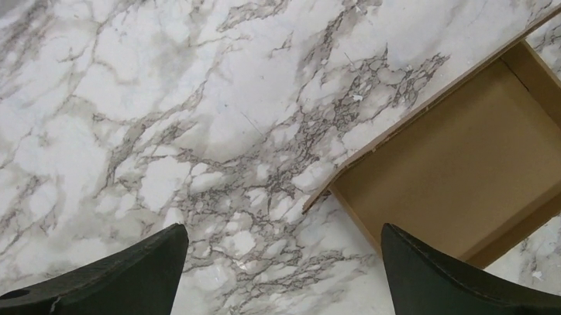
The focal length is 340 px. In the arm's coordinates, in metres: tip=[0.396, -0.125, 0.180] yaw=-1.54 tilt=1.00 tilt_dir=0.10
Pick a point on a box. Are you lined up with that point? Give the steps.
Box: pixel (490, 159)
Going straight down, the gripper lands at: (308, 231)
Gap right in the picture: about 0.164 m
Gap up in the picture: about 0.062 m
Picture right, in the arm's axes = (cos(yaw), sin(yaw)) = (cos(-1.54), sin(-1.54)) = (0.031, -1.000)
Picture up, in the arm's axes = (-sin(yaw), cos(yaw)) = (1.000, 0.031)
Move = gap right * picture right + gap up * picture up = 0.164 * (0.031, -1.000) + 0.062 * (1.000, 0.031) = (0.067, -0.162) m
Target = tip + move = (0.396, -0.125) + (0.067, -0.162) = (0.463, -0.287) m
Length of the move = sqrt(0.067^2 + (-0.162)^2) = 0.175 m
Lined up (within 0.02 m)? 0.175 >= 0.02, so no
